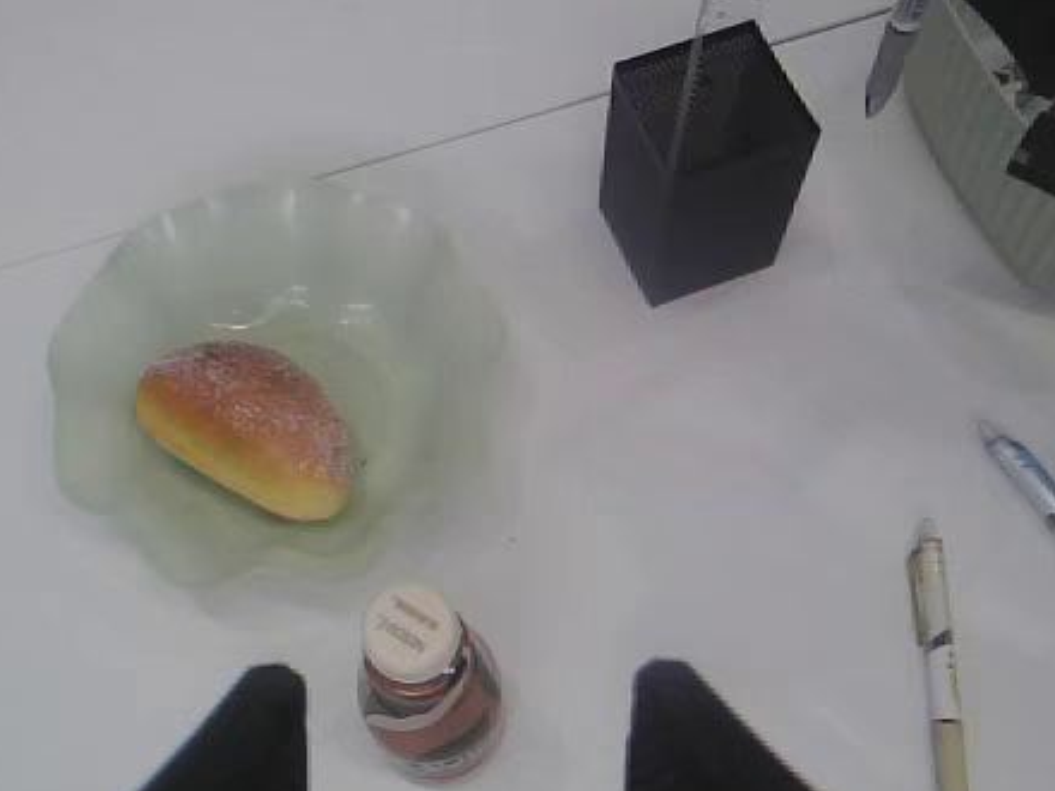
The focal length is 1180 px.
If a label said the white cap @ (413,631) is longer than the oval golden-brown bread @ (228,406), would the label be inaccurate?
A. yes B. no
A.
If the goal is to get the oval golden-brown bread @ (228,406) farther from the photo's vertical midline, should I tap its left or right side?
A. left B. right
B.
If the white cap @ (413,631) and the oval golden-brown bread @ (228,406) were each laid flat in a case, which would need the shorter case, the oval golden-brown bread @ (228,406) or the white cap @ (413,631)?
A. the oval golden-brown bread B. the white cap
B.
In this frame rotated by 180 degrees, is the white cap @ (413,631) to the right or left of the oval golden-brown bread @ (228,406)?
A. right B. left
B.
